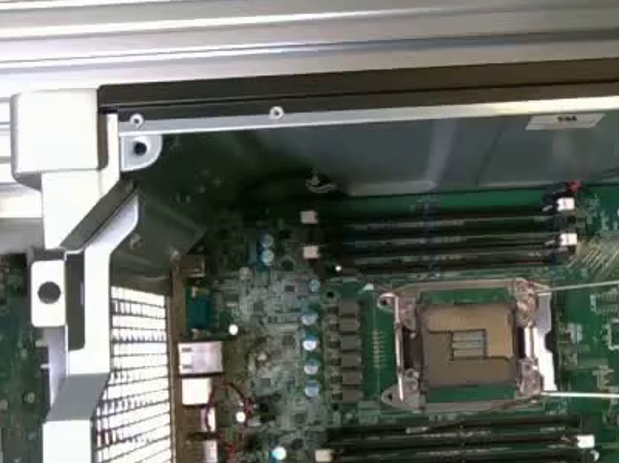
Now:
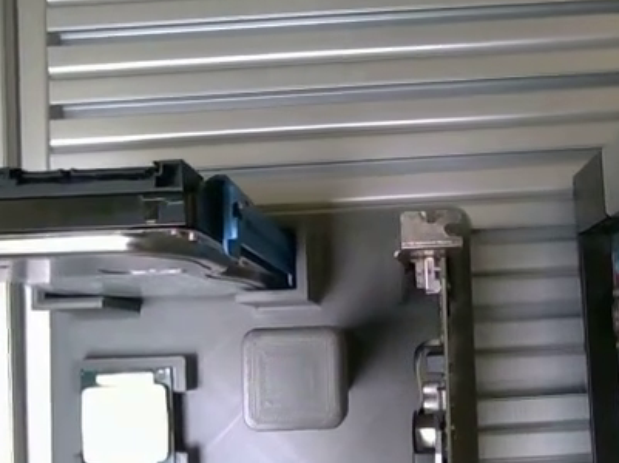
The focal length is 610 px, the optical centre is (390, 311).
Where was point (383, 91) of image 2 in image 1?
hidden
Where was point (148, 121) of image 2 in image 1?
out of view
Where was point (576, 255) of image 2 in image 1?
hidden
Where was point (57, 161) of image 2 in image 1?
out of view
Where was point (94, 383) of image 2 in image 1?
out of view
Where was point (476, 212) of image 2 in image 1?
hidden
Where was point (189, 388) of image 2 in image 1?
out of view
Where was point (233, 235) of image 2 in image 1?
out of view
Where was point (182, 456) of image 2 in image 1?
out of view
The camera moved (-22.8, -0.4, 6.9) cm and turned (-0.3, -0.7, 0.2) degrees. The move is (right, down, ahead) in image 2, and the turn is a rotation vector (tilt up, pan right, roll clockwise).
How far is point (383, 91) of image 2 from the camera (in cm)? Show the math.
In image 1: hidden, so can't triangulate
Depth: about 32.2 cm
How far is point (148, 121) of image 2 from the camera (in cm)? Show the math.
In image 1: out of view, so can't triangulate
Depth: about 32.3 cm
